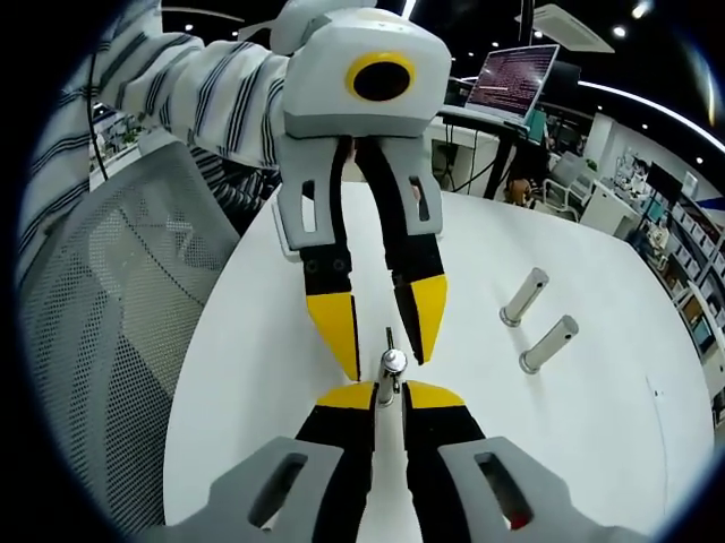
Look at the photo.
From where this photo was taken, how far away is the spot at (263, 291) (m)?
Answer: It's 0.216m away.
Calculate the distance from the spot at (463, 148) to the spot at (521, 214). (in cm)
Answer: 171.2cm
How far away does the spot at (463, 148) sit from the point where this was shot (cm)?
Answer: 176.8cm, roughly.
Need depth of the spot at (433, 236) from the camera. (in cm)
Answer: That's 12.2cm.
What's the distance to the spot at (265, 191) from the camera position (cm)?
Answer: Roughly 79.5cm from the viewpoint.
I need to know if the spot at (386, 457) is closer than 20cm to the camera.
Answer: Yes
